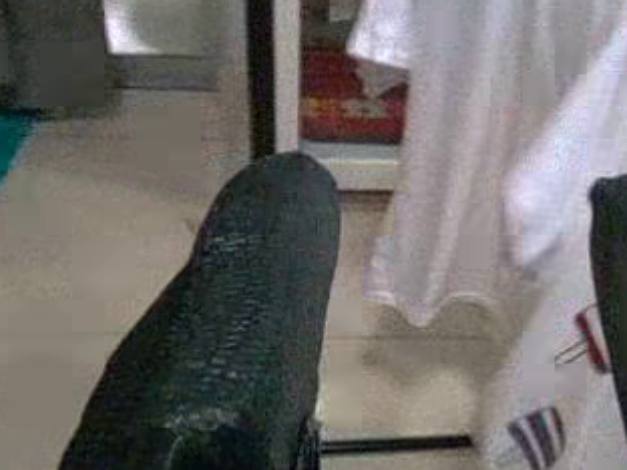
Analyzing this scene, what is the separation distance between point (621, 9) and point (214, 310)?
1.925 feet

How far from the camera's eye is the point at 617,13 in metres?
0.582

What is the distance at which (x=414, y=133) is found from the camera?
0.793m

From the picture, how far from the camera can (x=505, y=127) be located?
0.717 meters

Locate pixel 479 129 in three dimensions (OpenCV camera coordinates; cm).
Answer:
(15.1, -9.6, 73.4)

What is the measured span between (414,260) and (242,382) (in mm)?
814

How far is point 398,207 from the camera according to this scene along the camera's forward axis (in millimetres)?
853

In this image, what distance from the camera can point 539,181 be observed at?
1.607ft

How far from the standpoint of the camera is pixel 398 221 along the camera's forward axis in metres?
0.862

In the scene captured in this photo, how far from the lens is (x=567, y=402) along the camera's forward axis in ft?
1.691

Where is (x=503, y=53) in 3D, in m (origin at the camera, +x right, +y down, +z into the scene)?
(0.163, -0.156, 0.681)

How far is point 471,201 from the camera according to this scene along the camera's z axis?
787mm

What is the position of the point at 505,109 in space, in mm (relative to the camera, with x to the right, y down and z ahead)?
(170, -111, 708)

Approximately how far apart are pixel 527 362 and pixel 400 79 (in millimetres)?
347

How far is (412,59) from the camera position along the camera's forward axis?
0.754 meters

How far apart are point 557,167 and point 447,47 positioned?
26.5 centimetres

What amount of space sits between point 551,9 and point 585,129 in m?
0.182
